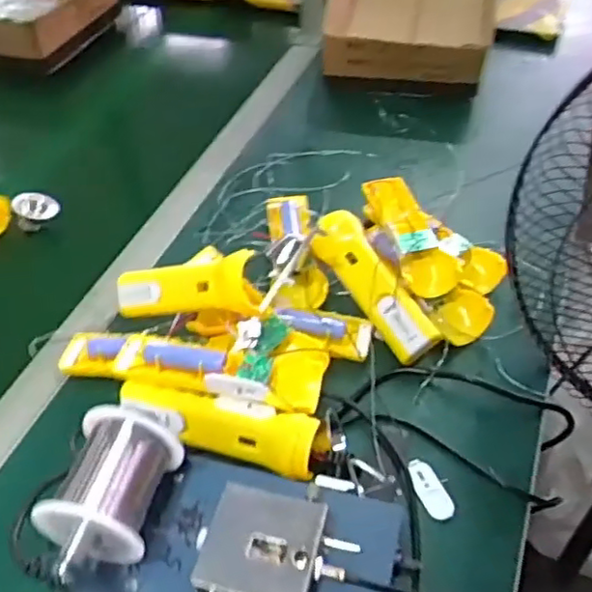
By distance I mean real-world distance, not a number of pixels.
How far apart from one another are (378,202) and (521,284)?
0.592 feet

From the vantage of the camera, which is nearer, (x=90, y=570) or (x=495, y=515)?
(x=90, y=570)

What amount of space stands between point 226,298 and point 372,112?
1.380 feet

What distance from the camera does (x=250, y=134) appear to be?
32.65 inches

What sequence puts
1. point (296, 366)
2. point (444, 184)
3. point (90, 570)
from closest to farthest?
point (90, 570)
point (296, 366)
point (444, 184)

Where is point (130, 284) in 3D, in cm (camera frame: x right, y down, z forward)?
(-15.2, -1.1, 60.6)

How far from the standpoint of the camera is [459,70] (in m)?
0.826

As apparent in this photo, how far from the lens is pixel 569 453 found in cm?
96.8

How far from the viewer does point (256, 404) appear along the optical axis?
0.505m

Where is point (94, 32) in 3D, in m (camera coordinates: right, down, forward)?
(-0.310, -0.404, 1.019)

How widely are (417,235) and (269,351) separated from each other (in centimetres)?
18.1

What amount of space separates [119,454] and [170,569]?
78mm

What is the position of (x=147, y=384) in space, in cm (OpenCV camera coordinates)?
(-11.8, 7.1, 52.1)

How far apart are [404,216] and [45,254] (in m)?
0.403

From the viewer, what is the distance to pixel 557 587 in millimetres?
1042

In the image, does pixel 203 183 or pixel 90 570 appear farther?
pixel 203 183

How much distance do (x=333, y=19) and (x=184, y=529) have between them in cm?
84.2

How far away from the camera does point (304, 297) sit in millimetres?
612

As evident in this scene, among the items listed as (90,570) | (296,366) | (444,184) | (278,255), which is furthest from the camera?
(444,184)

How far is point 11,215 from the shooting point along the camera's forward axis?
73.7 centimetres

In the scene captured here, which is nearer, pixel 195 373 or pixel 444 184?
pixel 195 373

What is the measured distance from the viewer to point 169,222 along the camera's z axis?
2.368 ft

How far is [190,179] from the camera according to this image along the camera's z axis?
775mm
